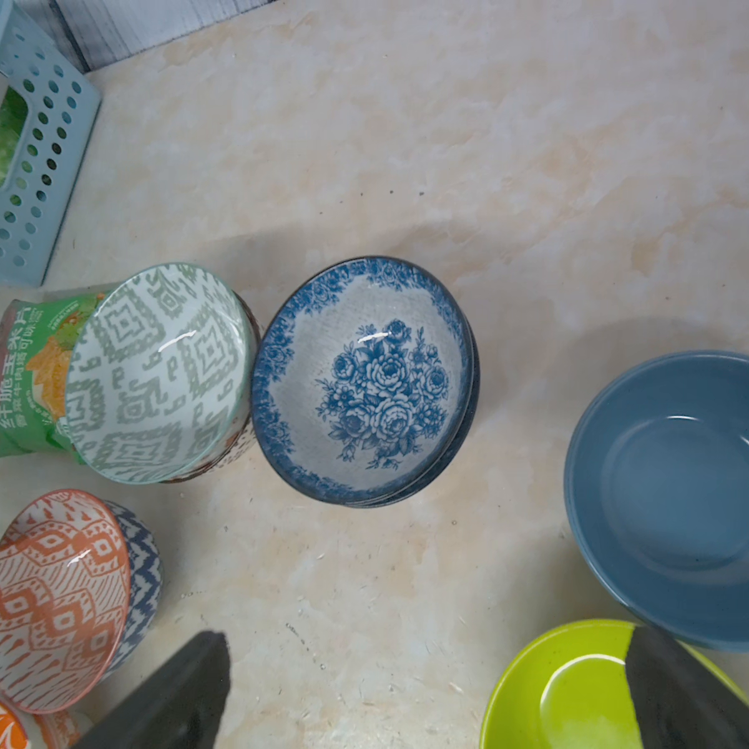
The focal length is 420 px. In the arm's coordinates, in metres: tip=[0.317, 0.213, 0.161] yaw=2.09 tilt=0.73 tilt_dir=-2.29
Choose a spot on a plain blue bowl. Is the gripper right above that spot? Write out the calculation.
Plain blue bowl: at (721, 500)
Going straight down, the gripper lands at: (500, 547)
Error right in the picture: about 0.109 m
Error up in the picture: about 0.025 m
Picture right, in the arm's axes = (cos(yaw), sin(yaw)) = (cos(2.09), sin(2.09)) = (-0.496, 0.868)
Picture up, in the arm's axes = (-sin(yaw), cos(yaw)) = (-0.868, -0.496)
Move = error right * picture right + error up * picture up = 0.109 * (-0.496, 0.868) + 0.025 * (-0.868, -0.496) = (-0.076, 0.082) m
Target = tip + move = (0.317, 0.213) + (-0.076, 0.082) = (0.241, 0.295) m
Length of the move = sqrt((-0.076)^2 + 0.082^2) = 0.112 m
Lined up (within 0.02 m)? 0.112 >= 0.02, so no
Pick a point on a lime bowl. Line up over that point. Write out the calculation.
Lime bowl: at (559, 688)
Going straight down, the gripper lands at: (500, 547)
Error right in the picture: about 0.028 m
Error up in the picture: about -0.058 m
Picture right, in the arm's axes = (cos(yaw), sin(yaw)) = (cos(2.09), sin(2.09)) = (-0.496, 0.868)
Picture up, in the arm's axes = (-sin(yaw), cos(yaw)) = (-0.868, -0.496)
Move = error right * picture right + error up * picture up = 0.028 * (-0.496, 0.868) + (-0.058) * (-0.868, -0.496) = (0.036, 0.053) m
Target = tip + move = (0.317, 0.213) + (0.036, 0.053) = (0.353, 0.266) m
Length of the move = sqrt(0.036^2 + 0.053^2) = 0.064 m
Lined up before moving (within 0.02 m)? 0.064 >= 0.02, so no
